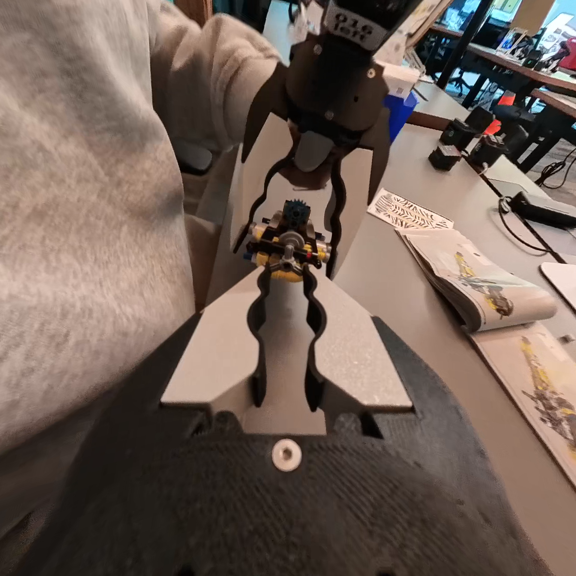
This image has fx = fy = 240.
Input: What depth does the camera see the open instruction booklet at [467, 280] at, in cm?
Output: Relative to the camera, the open instruction booklet at [467, 280] sits at a depth of 32.4 centimetres.
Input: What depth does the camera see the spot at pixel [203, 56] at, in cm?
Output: Relative to the camera, the spot at pixel [203, 56] sits at a depth of 24.4 centimetres.
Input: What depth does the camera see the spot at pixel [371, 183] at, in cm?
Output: Relative to the camera, the spot at pixel [371, 183] sits at a depth of 18.5 centimetres.
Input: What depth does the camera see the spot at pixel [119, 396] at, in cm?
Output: Relative to the camera, the spot at pixel [119, 396] sits at a depth of 6.5 centimetres.
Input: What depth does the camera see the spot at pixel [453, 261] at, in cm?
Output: Relative to the camera, the spot at pixel [453, 261] sits at a depth of 36.4 centimetres.
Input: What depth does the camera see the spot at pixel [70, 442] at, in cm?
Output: Relative to the camera, the spot at pixel [70, 442] sits at a depth of 13.2 centimetres.
